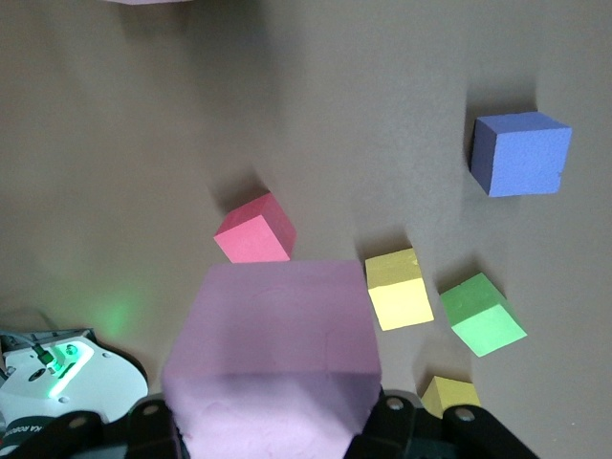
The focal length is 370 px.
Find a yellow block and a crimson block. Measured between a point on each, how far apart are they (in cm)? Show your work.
Yellow block: at (399, 290), depth ~ 39.2 cm
Crimson block: at (255, 230), depth ~ 37.1 cm
Offset in the image plane ~ 16.2 cm
Depth offset = 39.2 - 37.1 = 2.1 cm
Total distance = sqrt(offset in the image plane**2 + depth offset**2) = sqrt(16.2**2 + 2.1**2) = 16.3 cm
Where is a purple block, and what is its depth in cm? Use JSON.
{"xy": [518, 154], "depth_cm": 31.3}
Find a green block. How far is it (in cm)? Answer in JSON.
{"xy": [483, 314], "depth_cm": 39.7}
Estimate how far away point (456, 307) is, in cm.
42.7
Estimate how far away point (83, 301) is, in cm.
51.9
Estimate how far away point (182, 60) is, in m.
0.35
